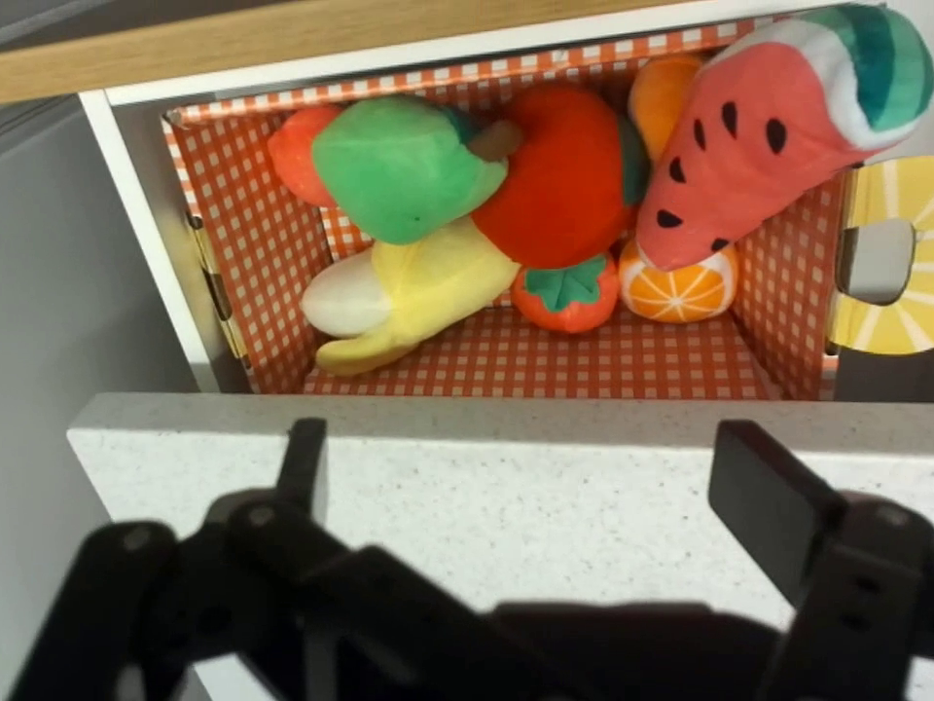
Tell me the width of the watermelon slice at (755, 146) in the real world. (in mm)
I'd say 50 mm.

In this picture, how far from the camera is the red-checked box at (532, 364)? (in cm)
Looks like 37.9 cm.

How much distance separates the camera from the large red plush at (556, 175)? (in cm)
Close to 29.1 cm.

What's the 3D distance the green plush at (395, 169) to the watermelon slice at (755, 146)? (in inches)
About 5.2 in, straight-line.

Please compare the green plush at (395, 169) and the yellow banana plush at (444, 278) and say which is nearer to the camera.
Going with the green plush.

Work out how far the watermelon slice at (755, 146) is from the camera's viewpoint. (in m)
Approximately 0.212 m.

